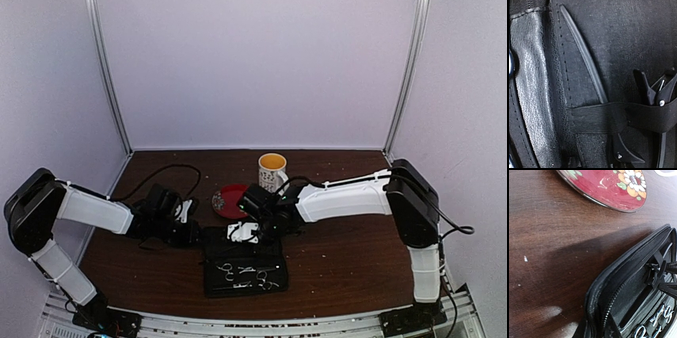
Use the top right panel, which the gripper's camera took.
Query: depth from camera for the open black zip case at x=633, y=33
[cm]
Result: 9.3
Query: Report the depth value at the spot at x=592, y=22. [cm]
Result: 8.6
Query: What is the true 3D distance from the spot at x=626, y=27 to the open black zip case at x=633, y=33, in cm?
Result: 0.6
